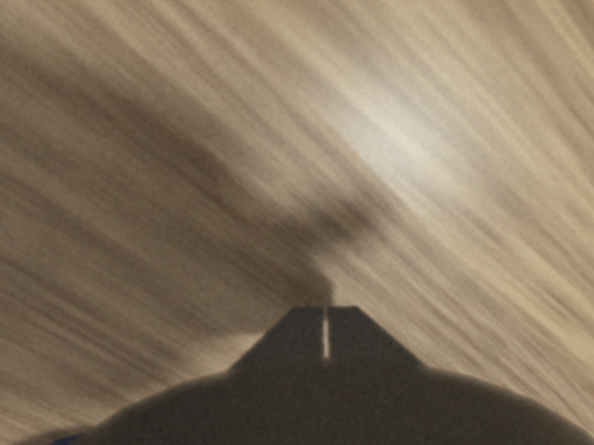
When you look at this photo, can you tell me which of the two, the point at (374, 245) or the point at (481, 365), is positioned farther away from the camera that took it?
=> The point at (481, 365) is further away.
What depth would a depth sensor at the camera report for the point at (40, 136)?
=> Approximately 82 mm.
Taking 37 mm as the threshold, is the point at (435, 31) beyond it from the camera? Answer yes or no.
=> Yes.
